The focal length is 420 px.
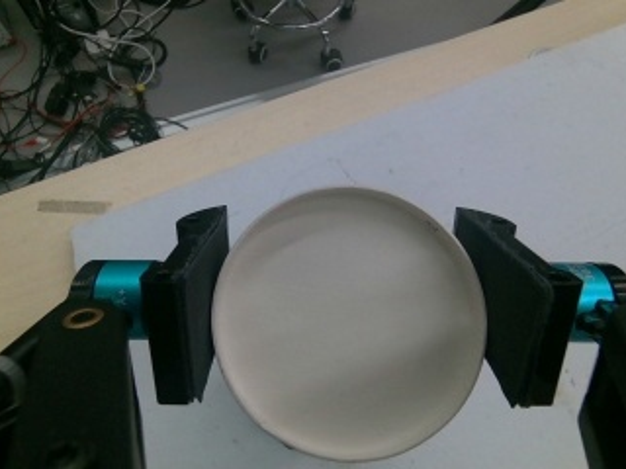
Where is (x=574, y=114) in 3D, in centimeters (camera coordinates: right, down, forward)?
(27.5, -12.7, 45.1)

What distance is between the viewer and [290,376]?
0.291ft

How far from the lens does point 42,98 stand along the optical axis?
1.16m

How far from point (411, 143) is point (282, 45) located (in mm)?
1038

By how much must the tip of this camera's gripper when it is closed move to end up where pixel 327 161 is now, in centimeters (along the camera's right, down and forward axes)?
(0.6, -7.6, 29.4)

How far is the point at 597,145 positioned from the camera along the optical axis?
0.44 metres

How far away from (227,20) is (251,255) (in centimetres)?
144.8

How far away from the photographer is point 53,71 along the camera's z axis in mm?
1192

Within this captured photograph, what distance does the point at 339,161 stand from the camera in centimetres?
40.8

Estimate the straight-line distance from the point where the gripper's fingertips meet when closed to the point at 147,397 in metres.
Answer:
0.27

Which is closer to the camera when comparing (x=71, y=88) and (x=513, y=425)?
(x=513, y=425)

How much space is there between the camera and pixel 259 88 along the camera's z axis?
124.8 centimetres

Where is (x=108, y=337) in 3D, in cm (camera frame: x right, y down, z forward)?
(-3.2, 1.6, 6.4)

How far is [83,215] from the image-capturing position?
1.275ft

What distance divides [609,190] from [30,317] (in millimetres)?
543

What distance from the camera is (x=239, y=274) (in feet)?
0.30

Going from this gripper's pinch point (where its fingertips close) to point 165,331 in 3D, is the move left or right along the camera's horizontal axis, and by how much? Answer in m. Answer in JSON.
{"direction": "left", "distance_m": 0.035}

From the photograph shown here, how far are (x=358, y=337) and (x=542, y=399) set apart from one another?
3.6cm

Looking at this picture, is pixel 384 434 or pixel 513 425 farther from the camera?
pixel 513 425

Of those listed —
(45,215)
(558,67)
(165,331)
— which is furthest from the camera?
(558,67)

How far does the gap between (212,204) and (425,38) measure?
1231 mm

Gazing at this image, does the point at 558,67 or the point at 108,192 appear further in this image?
the point at 558,67

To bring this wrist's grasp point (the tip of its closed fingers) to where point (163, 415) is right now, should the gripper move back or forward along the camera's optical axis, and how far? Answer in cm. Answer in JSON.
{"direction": "forward", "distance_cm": 19.8}

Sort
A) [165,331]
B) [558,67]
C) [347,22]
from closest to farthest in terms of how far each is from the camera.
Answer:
[165,331], [558,67], [347,22]

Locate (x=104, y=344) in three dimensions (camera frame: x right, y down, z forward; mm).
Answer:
(-31, 17, 63)

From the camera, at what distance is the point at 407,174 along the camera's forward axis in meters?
0.41

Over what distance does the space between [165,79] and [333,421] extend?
1.32 metres
